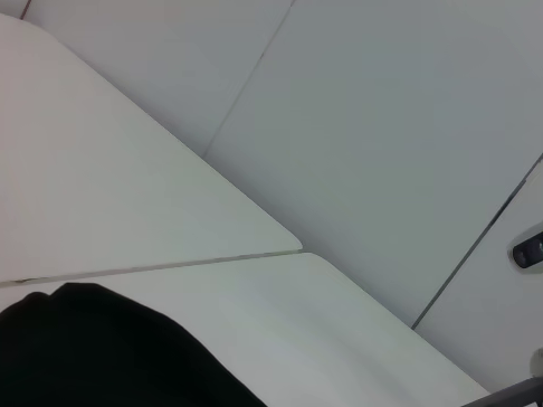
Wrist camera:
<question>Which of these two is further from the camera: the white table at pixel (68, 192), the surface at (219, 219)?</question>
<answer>The surface at (219, 219).</answer>
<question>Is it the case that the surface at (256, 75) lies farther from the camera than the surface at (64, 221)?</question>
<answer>Yes.</answer>
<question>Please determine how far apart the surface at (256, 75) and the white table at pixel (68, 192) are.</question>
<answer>About 0.403m.</answer>
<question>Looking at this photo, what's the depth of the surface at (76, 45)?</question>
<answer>About 1.063m.</answer>
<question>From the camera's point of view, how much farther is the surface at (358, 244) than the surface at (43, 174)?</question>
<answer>About 0.272m.</answer>
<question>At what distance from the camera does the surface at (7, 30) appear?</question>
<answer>About 0.960m.</answer>
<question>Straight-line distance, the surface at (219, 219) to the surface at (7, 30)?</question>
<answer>About 0.437m.</answer>
